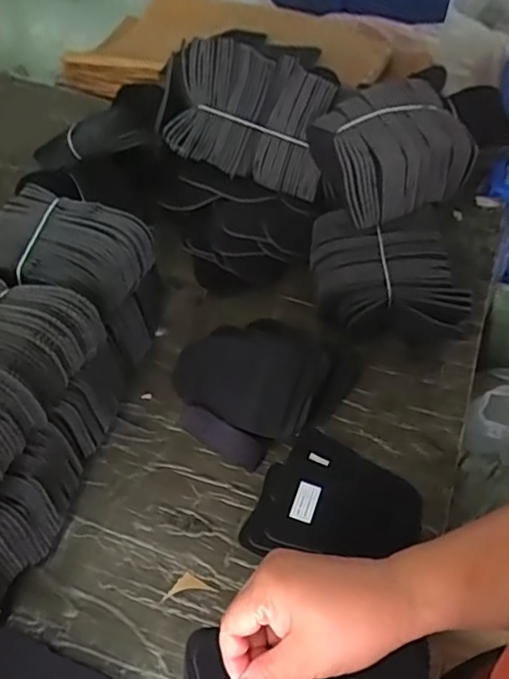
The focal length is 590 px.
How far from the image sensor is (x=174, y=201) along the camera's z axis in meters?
0.816

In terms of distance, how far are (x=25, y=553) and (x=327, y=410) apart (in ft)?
1.126

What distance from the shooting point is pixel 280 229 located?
0.787 m

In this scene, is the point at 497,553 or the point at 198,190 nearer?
the point at 497,553

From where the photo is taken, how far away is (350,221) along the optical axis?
2.333 feet

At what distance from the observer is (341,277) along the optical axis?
682 mm

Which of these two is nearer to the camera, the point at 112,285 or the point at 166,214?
the point at 112,285

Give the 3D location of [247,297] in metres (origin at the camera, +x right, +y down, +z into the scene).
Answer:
(-0.010, -0.048, 0.760)

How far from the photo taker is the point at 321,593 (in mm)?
317

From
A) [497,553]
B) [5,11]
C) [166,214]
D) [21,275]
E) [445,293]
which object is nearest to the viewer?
[497,553]

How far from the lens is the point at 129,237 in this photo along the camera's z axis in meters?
0.571

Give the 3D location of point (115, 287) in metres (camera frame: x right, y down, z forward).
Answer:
(-0.132, -0.045, 0.566)

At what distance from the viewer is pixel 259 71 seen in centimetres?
78.9

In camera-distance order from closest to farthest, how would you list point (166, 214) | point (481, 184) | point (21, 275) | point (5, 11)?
point (21, 275)
point (166, 214)
point (481, 184)
point (5, 11)

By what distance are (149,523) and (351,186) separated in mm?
415

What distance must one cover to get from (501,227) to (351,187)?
1.064 feet

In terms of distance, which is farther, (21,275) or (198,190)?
(198,190)

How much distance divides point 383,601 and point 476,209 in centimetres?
71.7

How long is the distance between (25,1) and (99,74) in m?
0.528

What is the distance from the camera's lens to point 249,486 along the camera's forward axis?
593 mm

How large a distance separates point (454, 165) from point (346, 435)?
0.324m

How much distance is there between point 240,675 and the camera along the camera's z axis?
0.336m

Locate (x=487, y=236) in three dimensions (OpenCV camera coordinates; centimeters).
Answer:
(32.0, -13.5, 87.2)
